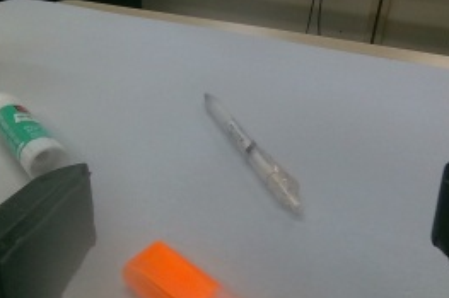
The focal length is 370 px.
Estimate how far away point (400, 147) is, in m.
0.256
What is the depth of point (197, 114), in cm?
29.2
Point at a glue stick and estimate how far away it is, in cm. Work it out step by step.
Location: (38, 150)
Edges: (9, 147), (36, 122)
Span in the image = sqrt((36 - 9)**2 + (147 - 122)**2) = 37 px
True span ~ 2.2 cm
Distance from the camera = focal length * true span / span in the image = 370 * 2.2 / 37 = 22.0 cm
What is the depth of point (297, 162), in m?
0.243
